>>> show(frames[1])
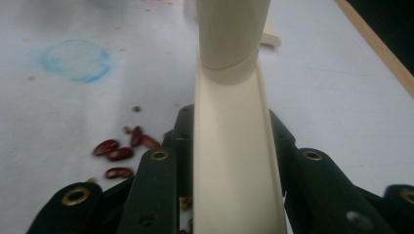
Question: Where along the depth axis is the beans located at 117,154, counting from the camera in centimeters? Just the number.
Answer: 13.1

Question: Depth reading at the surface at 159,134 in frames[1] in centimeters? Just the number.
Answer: 15.0

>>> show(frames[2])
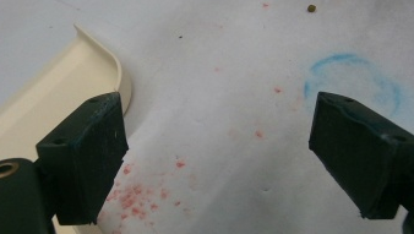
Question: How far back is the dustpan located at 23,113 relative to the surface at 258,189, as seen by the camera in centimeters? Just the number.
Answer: 6.9

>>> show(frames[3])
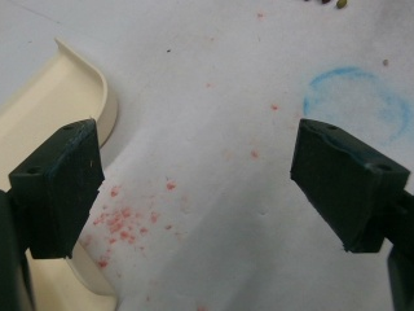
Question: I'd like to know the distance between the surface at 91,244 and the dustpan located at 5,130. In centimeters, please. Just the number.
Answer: 11.6

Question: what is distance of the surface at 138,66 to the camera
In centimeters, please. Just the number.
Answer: 18.9

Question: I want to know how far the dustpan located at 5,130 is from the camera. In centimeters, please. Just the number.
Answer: 18.8

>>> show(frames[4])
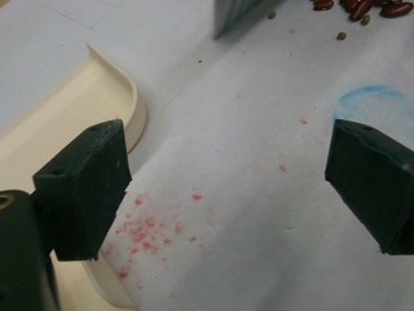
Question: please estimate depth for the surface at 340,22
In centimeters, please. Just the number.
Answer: 17.4

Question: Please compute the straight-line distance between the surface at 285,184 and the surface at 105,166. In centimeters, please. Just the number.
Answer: 8.5

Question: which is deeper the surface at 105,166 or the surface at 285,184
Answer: surface at 285,184

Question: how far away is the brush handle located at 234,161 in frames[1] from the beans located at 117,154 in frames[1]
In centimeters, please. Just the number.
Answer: 8.6

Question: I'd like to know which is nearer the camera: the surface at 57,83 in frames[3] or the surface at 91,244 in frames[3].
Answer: surface at 91,244 in frames[3]

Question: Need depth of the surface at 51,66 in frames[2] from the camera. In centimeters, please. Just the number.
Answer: 21.3

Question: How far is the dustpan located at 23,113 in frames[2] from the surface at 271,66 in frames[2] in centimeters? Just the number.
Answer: 18.2

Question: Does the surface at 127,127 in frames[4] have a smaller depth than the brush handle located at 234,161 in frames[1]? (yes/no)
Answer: No

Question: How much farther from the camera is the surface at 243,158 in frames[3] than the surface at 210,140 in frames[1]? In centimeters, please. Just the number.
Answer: 6.4

